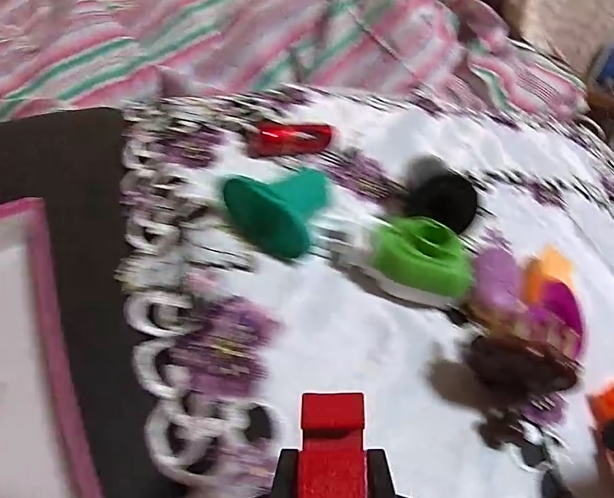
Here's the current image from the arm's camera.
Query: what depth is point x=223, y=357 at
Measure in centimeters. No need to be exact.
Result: Close to 21 cm.
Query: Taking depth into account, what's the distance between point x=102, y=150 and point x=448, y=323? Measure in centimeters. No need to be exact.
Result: I'd say 30 cm.
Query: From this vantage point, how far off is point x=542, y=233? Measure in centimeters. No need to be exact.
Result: I'd say 39 cm.
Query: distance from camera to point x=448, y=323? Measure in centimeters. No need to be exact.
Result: About 27 cm.
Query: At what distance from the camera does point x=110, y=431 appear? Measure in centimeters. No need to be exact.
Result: Around 18 cm.
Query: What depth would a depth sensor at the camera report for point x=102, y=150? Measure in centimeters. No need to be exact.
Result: 34 cm or so.
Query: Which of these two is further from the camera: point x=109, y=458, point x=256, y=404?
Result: Point x=256, y=404.
